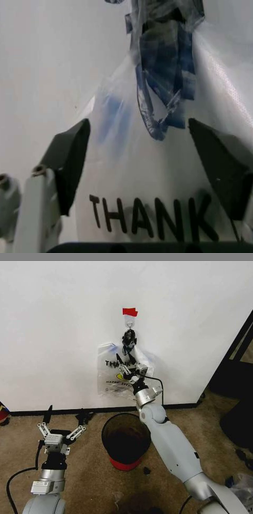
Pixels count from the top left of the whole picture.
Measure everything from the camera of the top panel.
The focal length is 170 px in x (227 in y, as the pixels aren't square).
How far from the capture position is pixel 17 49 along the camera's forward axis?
264 millimetres

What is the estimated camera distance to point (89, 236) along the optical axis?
21.8 centimetres

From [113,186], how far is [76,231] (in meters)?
0.097

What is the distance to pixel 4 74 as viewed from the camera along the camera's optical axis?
0.948 feet

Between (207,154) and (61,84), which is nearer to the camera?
(207,154)

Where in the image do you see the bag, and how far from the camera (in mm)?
(154, 184), 160 mm

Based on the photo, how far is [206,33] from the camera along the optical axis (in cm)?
12.5

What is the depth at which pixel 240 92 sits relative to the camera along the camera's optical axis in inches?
4.08

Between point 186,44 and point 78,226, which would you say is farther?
point 78,226

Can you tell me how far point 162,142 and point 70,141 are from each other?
85 millimetres

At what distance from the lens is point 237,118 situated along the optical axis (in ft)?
0.345

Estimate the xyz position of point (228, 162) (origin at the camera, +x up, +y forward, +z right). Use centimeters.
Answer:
(-1.4, 8.9, 5.2)

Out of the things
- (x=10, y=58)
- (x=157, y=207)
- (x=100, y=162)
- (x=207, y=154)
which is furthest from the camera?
(x=10, y=58)

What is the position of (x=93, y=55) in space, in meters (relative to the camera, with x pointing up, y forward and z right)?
(0.061, 0.197, -0.039)

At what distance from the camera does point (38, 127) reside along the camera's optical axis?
26.2 cm

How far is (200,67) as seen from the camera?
121 mm

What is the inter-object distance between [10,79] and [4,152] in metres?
0.112

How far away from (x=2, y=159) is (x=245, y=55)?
398 mm
